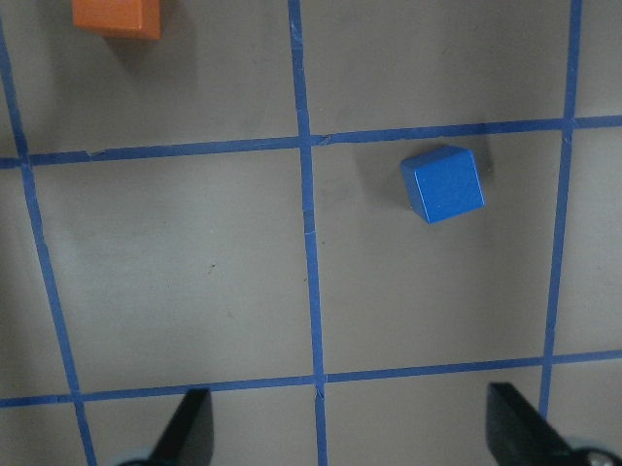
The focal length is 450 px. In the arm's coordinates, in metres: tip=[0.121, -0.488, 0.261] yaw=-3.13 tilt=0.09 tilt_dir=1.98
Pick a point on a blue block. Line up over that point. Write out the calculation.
Blue block: pixel (441, 179)
Spot straight below the gripper: (315, 239)
Offset right in the image ≈ 0.099 m
Offset up in the image ≈ 0.058 m
Image right, in the arm's axes = (cos(yaw), sin(yaw)) = (cos(-3.13), sin(-3.13)) = (-1.000, -0.012)
Image up, in the arm's axes = (-sin(yaw), cos(yaw)) = (0.012, -1.000)
Move = offset right * image right + offset up * image up = 0.099 * (-1.000, -0.012) + 0.058 * (0.012, -1.000) = (-0.098, -0.059) m
Goal = tip + move = (0.121, -0.488) + (-0.098, -0.059) = (0.023, -0.547) m
Distance to move = sqrt((-0.098)^2 + (-0.059)^2) = 0.114 m
Lined up before moving (within 0.02 m)? 0.114 >= 0.02, so no
